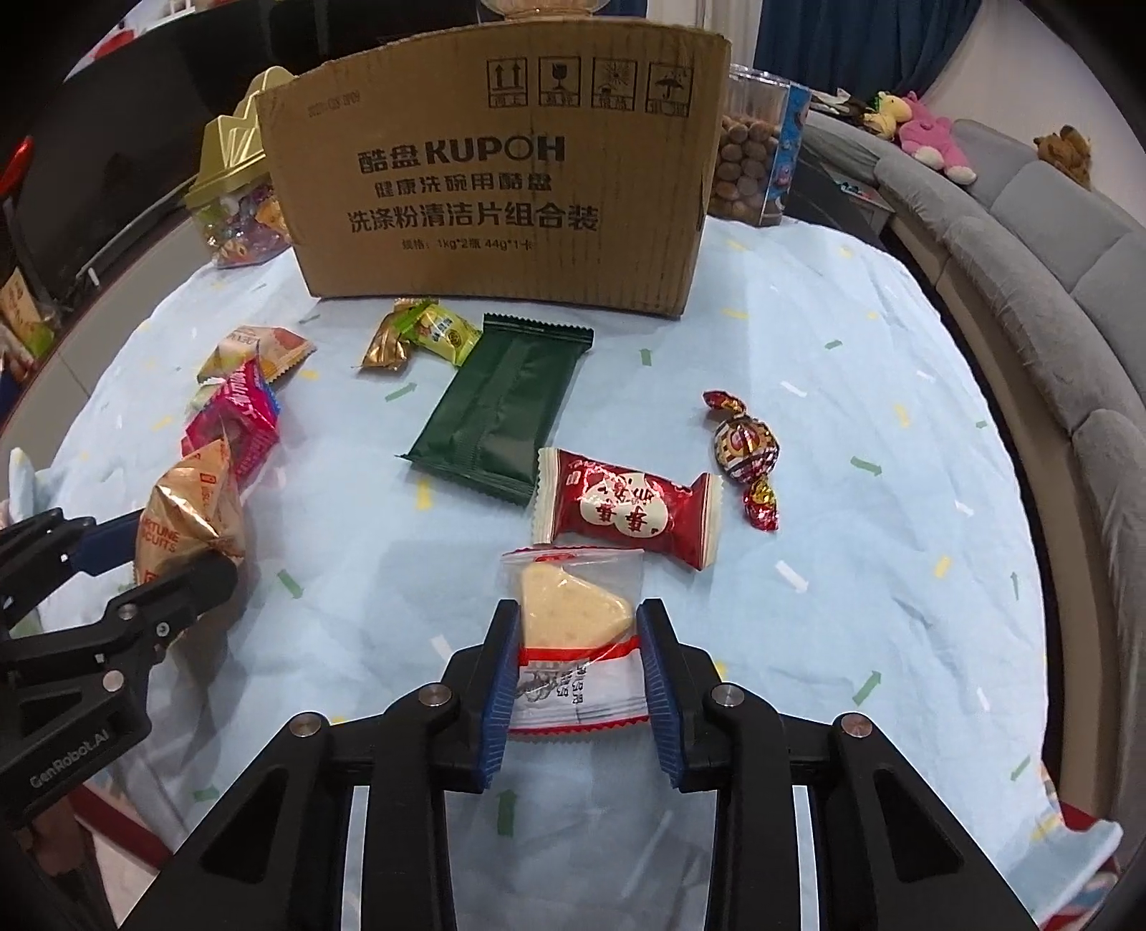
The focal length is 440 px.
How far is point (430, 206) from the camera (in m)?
0.172
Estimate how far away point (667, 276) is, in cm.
19.1
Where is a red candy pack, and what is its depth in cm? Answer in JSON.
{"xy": [630, 508], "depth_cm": 13.4}
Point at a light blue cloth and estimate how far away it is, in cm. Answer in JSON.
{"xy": [897, 576], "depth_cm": 13.8}
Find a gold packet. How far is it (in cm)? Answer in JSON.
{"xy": [200, 495], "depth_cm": 10.4}
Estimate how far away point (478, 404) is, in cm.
16.9
